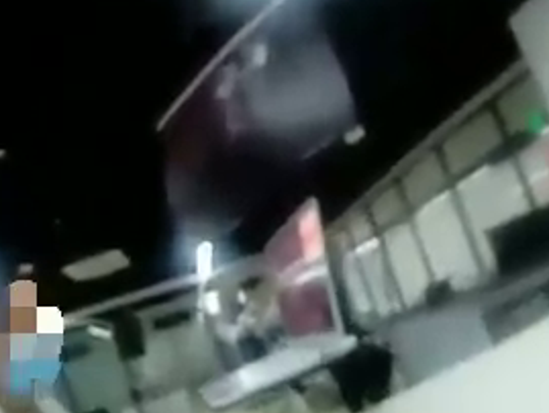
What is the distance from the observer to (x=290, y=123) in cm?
76.3

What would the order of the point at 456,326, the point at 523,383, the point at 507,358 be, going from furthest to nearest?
the point at 456,326, the point at 507,358, the point at 523,383

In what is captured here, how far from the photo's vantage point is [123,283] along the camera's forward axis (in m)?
4.599

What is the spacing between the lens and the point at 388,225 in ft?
18.626

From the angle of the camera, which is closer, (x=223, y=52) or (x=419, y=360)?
(x=223, y=52)

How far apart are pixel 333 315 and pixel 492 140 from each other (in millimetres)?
4148

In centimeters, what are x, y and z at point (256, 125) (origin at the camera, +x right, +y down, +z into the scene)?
(-4.2, -15.4, 83.3)

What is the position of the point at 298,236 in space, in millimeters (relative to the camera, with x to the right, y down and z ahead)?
(47, 56, 821)

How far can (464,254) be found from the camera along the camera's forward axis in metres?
4.606

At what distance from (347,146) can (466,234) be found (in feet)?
14.454

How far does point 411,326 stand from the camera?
2.716m

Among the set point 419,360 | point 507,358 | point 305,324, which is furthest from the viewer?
point 419,360

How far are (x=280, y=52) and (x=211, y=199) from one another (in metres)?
0.352

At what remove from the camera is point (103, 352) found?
3987 mm

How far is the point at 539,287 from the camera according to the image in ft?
7.573

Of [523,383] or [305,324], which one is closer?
[523,383]

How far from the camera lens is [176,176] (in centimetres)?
105.5

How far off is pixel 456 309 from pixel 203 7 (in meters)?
2.409

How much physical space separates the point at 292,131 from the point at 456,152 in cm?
434.0

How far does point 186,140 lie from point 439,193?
4413 millimetres

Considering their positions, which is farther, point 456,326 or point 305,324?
point 456,326

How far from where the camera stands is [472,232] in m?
4.439

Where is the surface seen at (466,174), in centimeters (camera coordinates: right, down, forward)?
(212.3, -37.9, 446.1)
